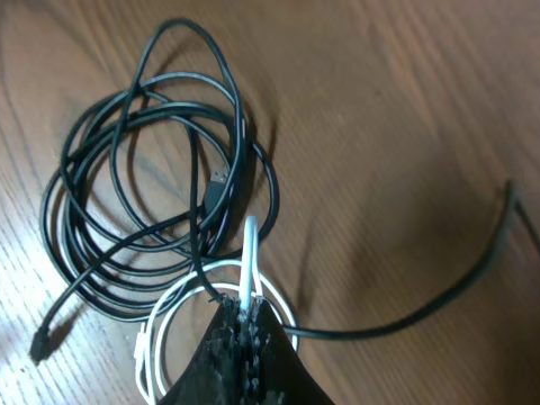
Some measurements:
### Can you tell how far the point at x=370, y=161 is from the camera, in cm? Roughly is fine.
27 cm

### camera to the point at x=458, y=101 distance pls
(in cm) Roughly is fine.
28 cm

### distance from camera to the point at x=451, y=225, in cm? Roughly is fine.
27 cm

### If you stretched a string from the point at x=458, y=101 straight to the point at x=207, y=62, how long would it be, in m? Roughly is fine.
0.19 m

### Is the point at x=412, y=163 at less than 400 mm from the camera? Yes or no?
yes

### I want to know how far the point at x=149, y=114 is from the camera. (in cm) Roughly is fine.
25 cm

